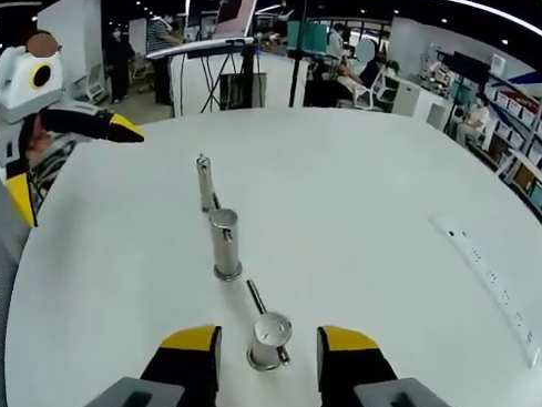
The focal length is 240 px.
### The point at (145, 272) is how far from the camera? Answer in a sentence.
From the lens, the point at (145, 272) is about 19 centimeters away.

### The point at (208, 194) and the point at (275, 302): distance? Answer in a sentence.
The direct distance between the point at (208, 194) and the point at (275, 302) works out to 13 centimeters.

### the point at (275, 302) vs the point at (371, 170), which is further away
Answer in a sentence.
Seen from the camera, of the point at (275, 302) and the point at (371, 170) the further one is the point at (371, 170).

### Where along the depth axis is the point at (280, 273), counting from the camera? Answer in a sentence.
Judging by eye, the point at (280, 273) is 21 centimeters from the camera.

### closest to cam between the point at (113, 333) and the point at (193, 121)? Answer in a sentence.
Looking at the point at (113, 333) and the point at (193, 121), what sits nearer the lens is the point at (113, 333).

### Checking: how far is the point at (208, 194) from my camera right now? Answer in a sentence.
The distance from the camera to the point at (208, 194) is 24 centimeters.

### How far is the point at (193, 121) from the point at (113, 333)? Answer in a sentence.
The point at (113, 333) lies at a distance from the point at (193, 121) of about 44 centimeters.

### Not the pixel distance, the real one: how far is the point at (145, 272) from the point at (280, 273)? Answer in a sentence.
The point at (145, 272) and the point at (280, 273) sit about 13 centimeters from each other.

